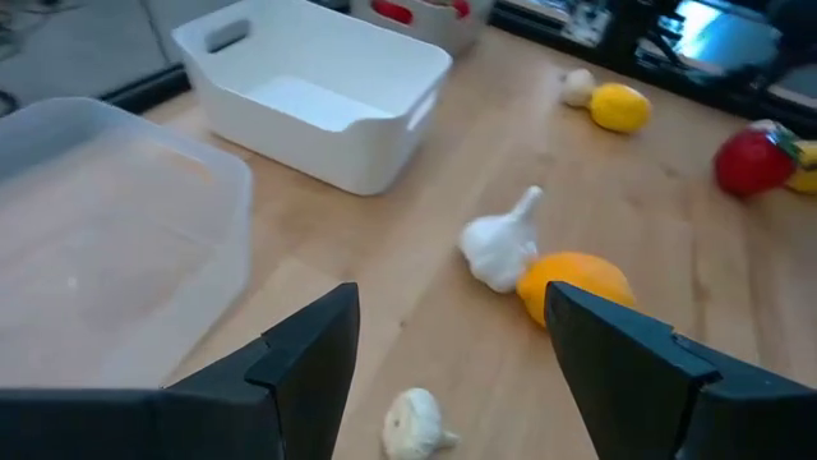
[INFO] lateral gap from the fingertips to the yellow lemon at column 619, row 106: 0.220 m right.
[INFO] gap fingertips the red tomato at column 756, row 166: 0.447 m.
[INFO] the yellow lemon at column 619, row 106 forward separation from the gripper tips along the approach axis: 0.383 m.
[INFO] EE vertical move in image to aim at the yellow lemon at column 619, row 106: Up.
